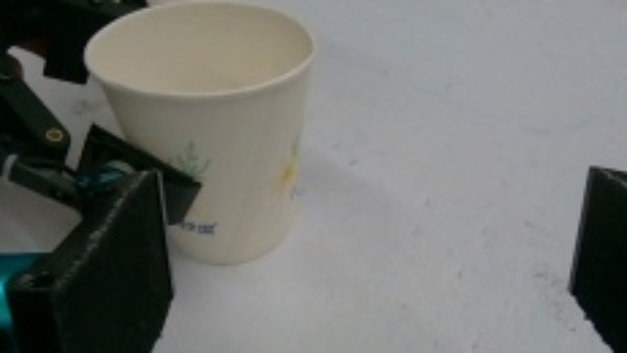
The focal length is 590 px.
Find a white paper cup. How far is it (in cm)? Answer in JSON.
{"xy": [199, 63], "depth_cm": 22.7}
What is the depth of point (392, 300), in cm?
22.2
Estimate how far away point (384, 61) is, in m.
0.348
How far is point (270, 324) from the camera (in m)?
0.214
